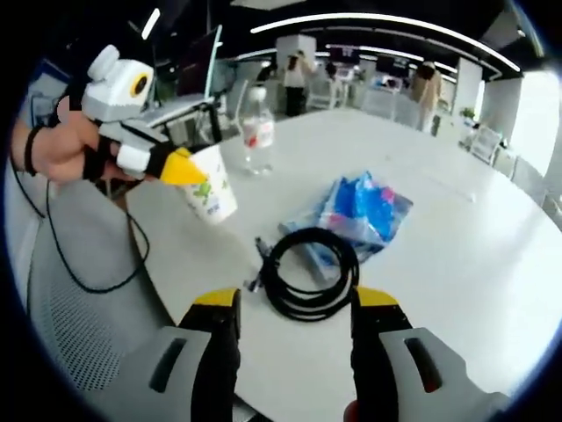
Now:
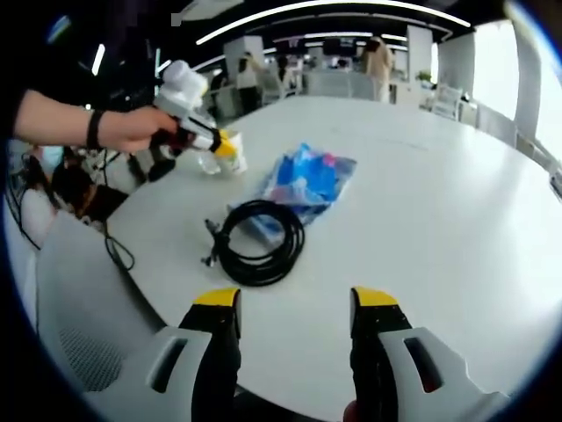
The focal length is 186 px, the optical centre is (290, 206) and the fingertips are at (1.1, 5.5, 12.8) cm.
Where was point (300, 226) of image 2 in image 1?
[356, 264]
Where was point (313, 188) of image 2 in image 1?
[371, 224]
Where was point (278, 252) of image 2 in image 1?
[330, 290]
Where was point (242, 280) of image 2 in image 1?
[287, 312]
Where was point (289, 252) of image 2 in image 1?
[341, 292]
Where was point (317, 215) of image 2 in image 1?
[372, 254]
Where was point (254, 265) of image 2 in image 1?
[302, 298]
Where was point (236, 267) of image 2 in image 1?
[282, 297]
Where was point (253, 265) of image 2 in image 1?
[301, 298]
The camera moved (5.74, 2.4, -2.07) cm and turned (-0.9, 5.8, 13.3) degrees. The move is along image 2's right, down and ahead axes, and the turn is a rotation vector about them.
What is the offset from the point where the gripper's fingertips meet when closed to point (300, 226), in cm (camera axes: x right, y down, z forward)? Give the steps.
Match in image 1: (356, 264)
Lens distortion: too large to triangulate
Depth: about 22.8 cm
Right of the camera = (x - centre x) * depth / focal length = (300 - 290) * 22.8 / 186 = 1.2 cm
Down from the camera = (y - centre y) * depth / focal length = (226 - 206) * 22.8 / 186 = 2.5 cm
Offset = (right, down, depth) - fingertips = (1.2, 2.5, 22.8) - (1.1, 5.5, 12.8) = (0.1, -3.0, 10.0) cm
Is that point where the fingertips would close? no
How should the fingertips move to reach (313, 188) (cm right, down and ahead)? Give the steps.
Match in image 1: (371, 224)
Lens distortion: too large to triangulate
Depth: about 28.2 cm
Right of the camera = (x - centre x) * depth / focal length = (313 - 290) * 28.2 / 186 = 3.5 cm
Down from the camera = (y - centre y) * depth / focal length = (188 - 206) * 28.2 / 186 = -2.7 cm
Offset = (right, down, depth) - fingertips = (3.5, -2.7, 28.2) - (1.1, 5.5, 12.8) = (2.4, -8.2, 15.4) cm
Is that point where the fingertips would close? no
